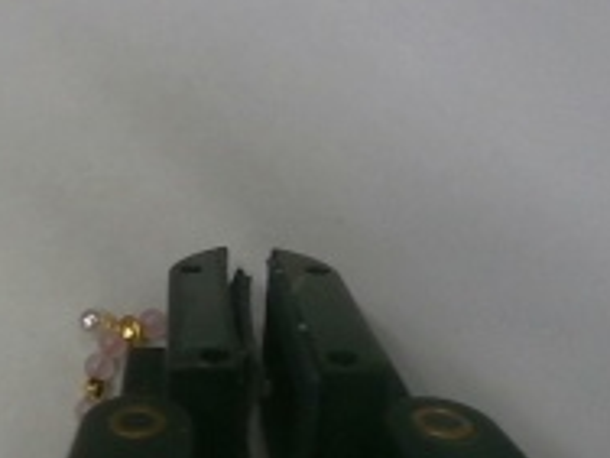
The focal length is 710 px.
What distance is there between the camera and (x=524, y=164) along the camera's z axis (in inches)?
5.34

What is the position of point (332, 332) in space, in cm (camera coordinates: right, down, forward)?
(0.3, 1.1, 7.8)

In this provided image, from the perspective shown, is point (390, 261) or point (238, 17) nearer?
point (390, 261)

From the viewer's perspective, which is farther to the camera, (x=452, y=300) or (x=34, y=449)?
(x=452, y=300)

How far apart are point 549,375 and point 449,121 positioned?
0.049 metres

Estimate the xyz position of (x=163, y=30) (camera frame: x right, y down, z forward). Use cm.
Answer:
(-2.8, -3.9, 14.0)

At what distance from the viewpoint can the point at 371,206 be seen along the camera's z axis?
12.7 cm

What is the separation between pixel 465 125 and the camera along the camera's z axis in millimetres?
138

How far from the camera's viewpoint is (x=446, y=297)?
4.78 inches

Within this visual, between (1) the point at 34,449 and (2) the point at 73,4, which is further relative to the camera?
(2) the point at 73,4

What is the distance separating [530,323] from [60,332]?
3.00 inches

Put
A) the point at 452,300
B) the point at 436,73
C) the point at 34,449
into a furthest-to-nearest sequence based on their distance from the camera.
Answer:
the point at 436,73
the point at 452,300
the point at 34,449

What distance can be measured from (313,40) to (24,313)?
76 mm

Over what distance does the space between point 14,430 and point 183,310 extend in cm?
4.1

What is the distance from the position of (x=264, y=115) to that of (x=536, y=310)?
5.8 centimetres

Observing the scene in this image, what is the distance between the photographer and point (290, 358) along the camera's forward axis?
0.080 m

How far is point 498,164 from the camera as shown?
0.135m

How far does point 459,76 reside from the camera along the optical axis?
14.3cm

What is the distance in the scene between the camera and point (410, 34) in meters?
0.147

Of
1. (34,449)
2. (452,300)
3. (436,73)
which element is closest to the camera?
(34,449)

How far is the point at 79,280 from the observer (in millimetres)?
113

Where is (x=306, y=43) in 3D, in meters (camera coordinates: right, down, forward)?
(0.000, -0.036, 0.142)
